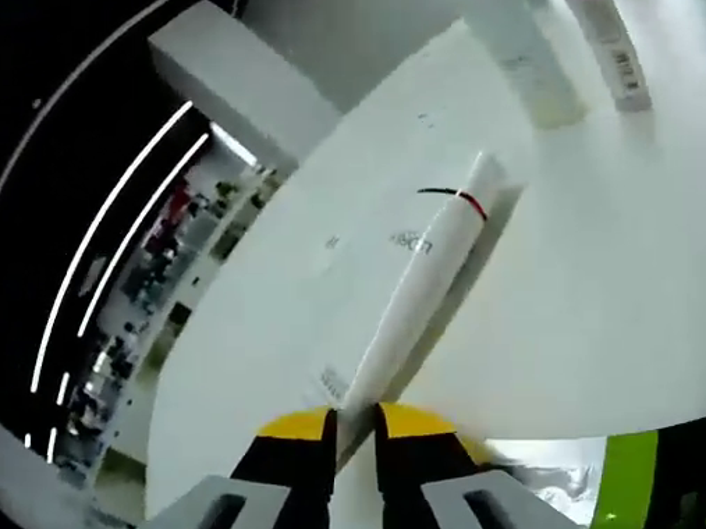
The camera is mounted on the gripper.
- range to the white tube seen at (425,272) (cm): 13
- depth to pixel (181,177) (cm): 404
